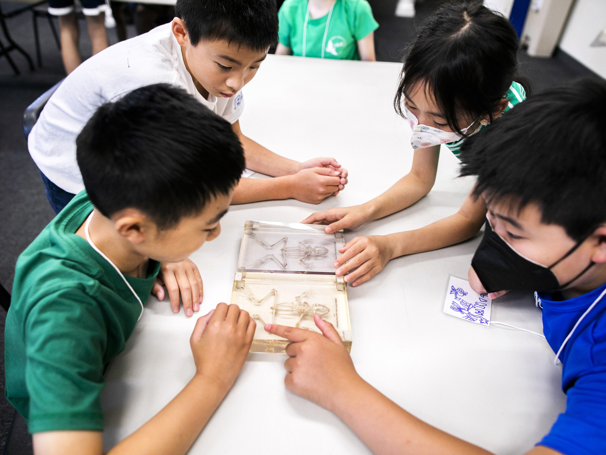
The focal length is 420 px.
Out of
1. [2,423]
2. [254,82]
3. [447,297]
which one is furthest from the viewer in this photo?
[254,82]

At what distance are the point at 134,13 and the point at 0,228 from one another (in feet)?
11.0

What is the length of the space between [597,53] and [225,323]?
438cm

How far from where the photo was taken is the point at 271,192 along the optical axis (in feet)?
3.72

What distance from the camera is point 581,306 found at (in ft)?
2.40

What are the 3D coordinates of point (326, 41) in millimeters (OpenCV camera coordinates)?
(122, -939, 2095)

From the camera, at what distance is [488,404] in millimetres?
698

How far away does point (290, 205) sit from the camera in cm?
113

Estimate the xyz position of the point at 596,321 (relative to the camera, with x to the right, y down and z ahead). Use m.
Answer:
(0.51, 0.16, 0.71)

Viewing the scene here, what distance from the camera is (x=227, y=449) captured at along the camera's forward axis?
62cm

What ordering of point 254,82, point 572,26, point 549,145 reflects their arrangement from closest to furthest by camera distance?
point 549,145 → point 254,82 → point 572,26

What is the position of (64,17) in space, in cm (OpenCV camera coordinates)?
(-160, -141, 284)

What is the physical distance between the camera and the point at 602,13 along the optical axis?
356cm

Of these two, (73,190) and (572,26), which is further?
(572,26)

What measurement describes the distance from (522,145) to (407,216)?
0.48 meters

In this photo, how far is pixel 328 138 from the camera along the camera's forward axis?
1426mm

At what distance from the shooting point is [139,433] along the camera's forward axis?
2.00 feet

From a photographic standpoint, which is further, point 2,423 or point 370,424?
point 2,423

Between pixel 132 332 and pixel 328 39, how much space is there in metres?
1.80

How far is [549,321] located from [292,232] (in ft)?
1.87

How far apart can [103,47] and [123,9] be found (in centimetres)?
148

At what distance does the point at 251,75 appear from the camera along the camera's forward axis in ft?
3.78

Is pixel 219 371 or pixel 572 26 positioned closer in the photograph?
pixel 219 371
